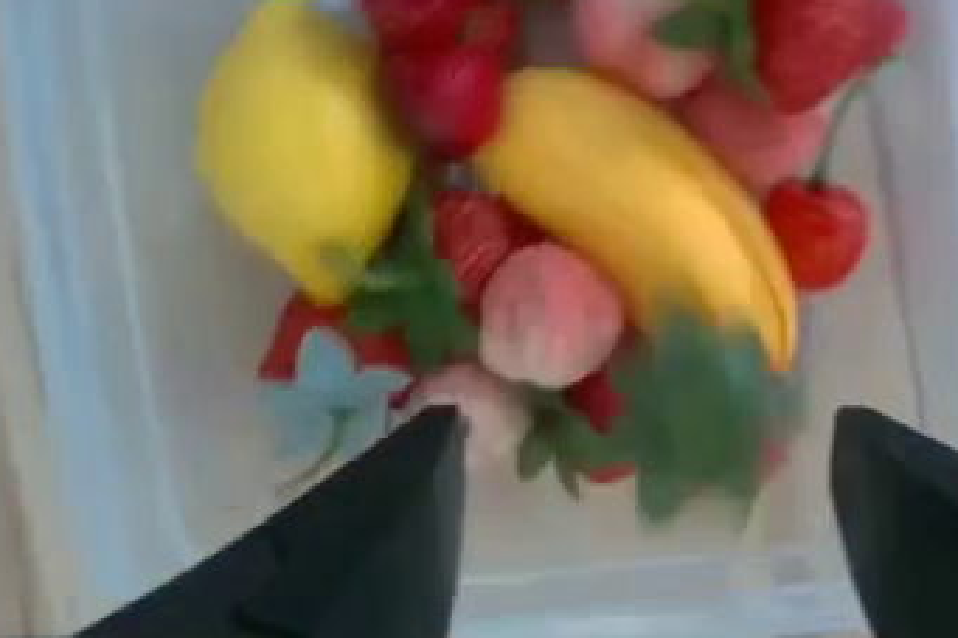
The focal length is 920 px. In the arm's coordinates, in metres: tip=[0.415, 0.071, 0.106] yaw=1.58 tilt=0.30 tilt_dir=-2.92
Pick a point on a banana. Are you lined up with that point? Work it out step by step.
Banana: pixel (633, 209)
Where the gripper would land: (663, 362)
Error right in the image ~ -0.006 m
Error up in the image ~ 0.030 m
Image right, in the arm's axes = (cos(yaw), sin(yaw)) = (cos(1.58), sin(1.58)) = (-0.009, 1.000)
Image up, in the arm's axes = (-sin(yaw), cos(yaw)) = (-1.000, -0.009)
Move = error right * image right + error up * image up = -0.006 * (-0.009, 1.000) + 0.030 * (-1.000, -0.009) = (-0.030, -0.006) m
Target = tip + move = (0.415, 0.071) + (-0.030, -0.006) = (0.385, 0.065) m
Length of the move = sqrt((-0.030)**2 + (-0.006)**2) = 0.031 m
Lined up (within 0.02 m)? 0.031 >= 0.02, so no
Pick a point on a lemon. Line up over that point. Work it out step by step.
Lemon: pixel (290, 141)
Where the gripper would land: (663, 362)
Error right in the image ~ -0.071 m
Error up in the image ~ 0.043 m
Image right, in the arm's axes = (cos(yaw), sin(yaw)) = (cos(1.58), sin(1.58)) = (-0.009, 1.000)
Image up, in the arm's axes = (-sin(yaw), cos(yaw)) = (-1.000, -0.009)
Move = error right * image right + error up * image up = -0.071 * (-0.009, 1.000) + 0.043 * (-1.000, -0.009) = (-0.042, -0.071) m
Target = tip + move = (0.415, 0.071) + (-0.042, -0.071) = (0.373, 0.000) m
Length of the move = sqrt((-0.042)**2 + (-0.071)**2) = 0.082 m
Lined up before the move (within 0.02 m)? 0.082 >= 0.02, so no
